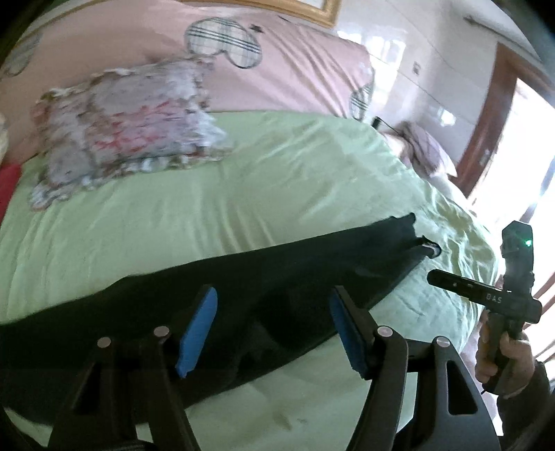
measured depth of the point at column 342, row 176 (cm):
44.4
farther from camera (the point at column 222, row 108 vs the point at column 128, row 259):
point at column 222, row 108
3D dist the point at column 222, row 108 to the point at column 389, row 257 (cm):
50.9
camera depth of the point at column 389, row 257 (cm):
28.5
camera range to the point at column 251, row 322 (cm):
21.0
